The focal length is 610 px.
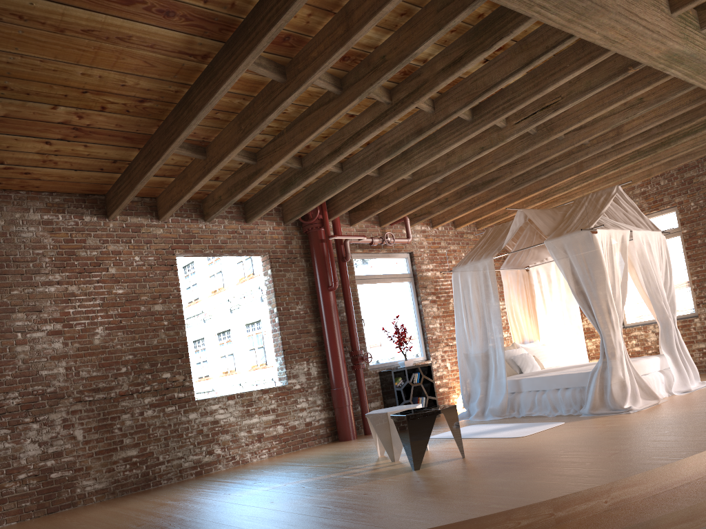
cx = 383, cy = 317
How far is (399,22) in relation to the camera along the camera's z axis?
4.74 metres

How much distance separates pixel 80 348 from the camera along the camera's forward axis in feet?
21.5

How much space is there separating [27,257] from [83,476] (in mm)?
2378

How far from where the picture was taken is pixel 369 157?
701 centimetres

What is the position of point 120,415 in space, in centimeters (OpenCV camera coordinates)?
(-289, 109, 671)

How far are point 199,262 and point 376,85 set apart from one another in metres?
31.2

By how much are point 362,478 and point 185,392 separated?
9.54 feet

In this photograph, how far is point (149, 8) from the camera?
404 centimetres

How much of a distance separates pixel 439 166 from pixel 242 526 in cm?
517

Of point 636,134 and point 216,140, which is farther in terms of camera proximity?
point 636,134

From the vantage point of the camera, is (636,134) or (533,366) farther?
(533,366)

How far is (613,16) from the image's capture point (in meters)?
4.27

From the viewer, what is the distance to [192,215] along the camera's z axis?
763 centimetres

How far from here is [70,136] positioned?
5499 millimetres

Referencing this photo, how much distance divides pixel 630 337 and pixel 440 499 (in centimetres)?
738

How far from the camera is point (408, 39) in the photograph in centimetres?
475

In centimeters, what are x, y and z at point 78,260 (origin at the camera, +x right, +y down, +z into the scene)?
(-335, -62, 668)

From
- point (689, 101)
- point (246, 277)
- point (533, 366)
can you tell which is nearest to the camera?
point (689, 101)

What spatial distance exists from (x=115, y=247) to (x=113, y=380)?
152cm

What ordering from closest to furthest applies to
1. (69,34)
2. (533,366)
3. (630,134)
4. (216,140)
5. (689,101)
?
(69,34)
(216,140)
(689,101)
(630,134)
(533,366)

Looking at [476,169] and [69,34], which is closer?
[69,34]

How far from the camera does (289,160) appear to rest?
6842mm

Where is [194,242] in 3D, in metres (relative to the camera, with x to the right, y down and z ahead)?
(-2.36, -0.94, 7.58)
